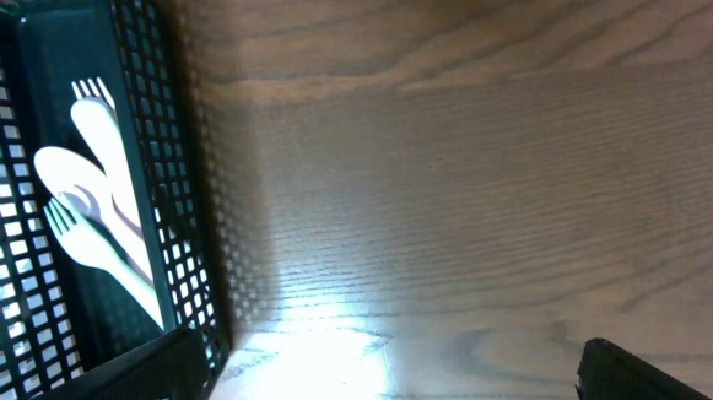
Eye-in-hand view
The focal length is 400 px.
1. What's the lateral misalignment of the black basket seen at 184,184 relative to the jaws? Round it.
Just about 13 centimeters left.
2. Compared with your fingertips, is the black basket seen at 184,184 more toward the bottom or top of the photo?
The black basket seen at 184,184 is closer to the top edge than the fingertips.
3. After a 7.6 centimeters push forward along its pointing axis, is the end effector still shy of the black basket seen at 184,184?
Yes
